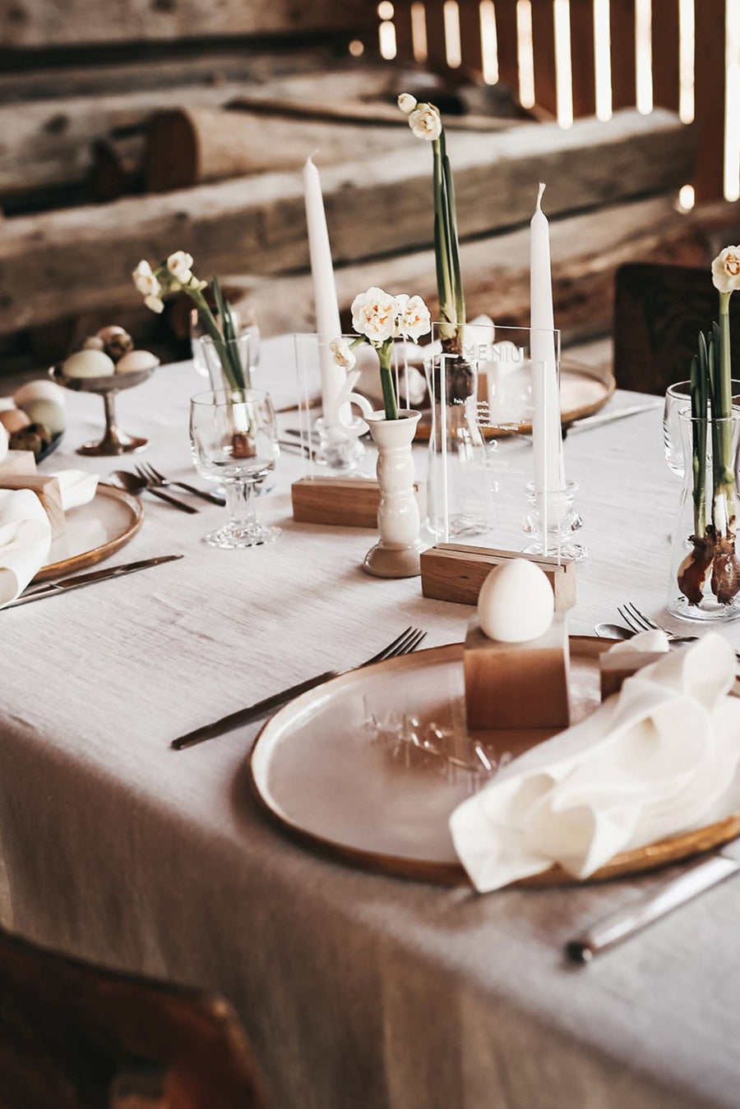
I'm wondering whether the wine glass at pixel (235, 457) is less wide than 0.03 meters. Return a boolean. False
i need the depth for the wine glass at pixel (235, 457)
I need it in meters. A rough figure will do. 1.49 meters
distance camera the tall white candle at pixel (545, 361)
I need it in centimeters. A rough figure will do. 134 centimeters
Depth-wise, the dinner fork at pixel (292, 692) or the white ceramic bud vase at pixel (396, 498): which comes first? The dinner fork
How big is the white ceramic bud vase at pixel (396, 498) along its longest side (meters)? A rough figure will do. 0.12 meters
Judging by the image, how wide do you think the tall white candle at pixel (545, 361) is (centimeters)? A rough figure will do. 2 centimeters
